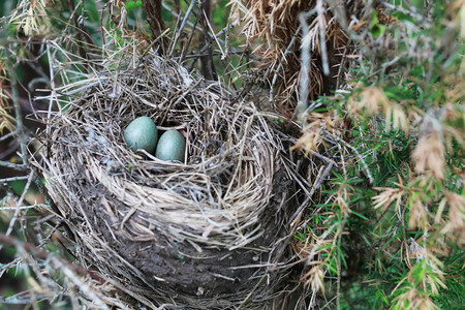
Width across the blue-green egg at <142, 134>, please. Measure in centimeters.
2.5 centimetres wide.
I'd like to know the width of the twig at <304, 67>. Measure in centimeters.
About 0.6 centimetres, judging by the image.
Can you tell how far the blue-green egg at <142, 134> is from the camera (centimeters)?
About 48.2 centimetres.
